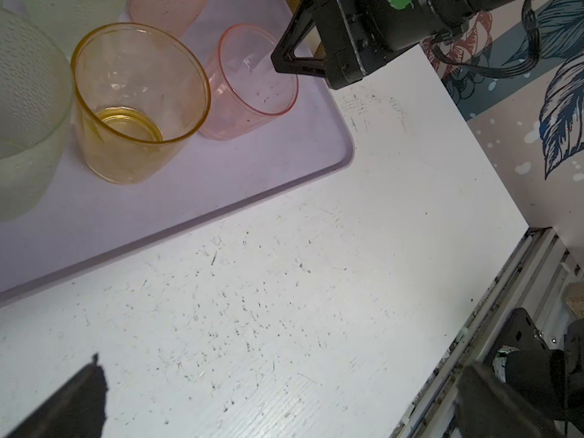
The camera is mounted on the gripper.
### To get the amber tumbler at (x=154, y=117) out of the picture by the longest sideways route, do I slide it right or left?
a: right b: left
a: right

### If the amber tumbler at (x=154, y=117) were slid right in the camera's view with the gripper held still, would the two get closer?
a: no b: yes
b: yes

